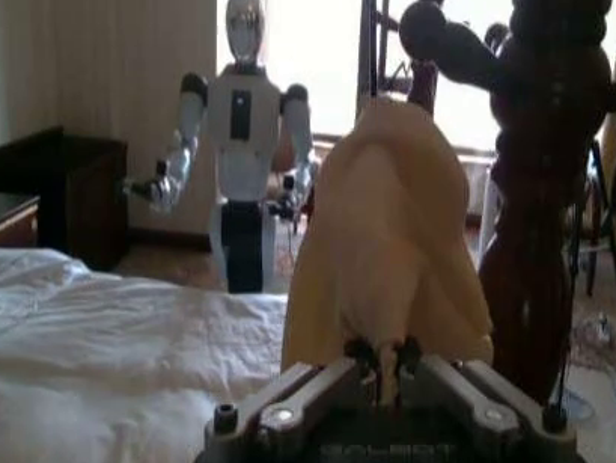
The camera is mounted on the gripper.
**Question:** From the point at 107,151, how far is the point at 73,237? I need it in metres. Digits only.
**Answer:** 0.55

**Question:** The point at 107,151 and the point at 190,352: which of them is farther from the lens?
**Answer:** point at 107,151

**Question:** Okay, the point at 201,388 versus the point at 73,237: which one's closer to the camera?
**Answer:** point at 201,388

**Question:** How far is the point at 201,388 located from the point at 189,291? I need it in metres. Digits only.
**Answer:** 0.54

